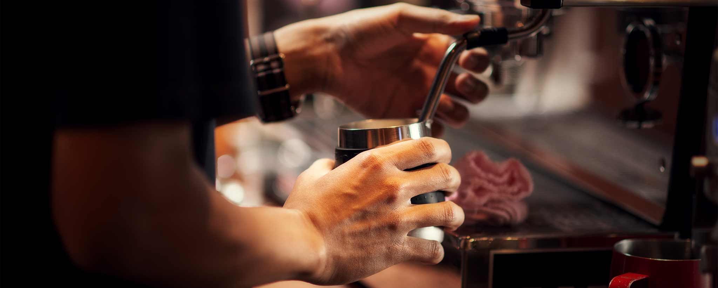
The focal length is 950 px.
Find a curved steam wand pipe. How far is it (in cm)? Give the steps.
Pixel: (472, 44)
Endpoints: (419, 117), (546, 9)
Size in the image = sqrt((546 - 419)**2 + (117 - 9)**2) = 167 px
True size ~ 14.8 cm
Depth = focal length * true size / size in the image = 950 * 14.8 / 167 = 84.2 cm
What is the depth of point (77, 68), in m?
0.618
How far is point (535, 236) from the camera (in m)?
0.859
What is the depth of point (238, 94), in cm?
65.6
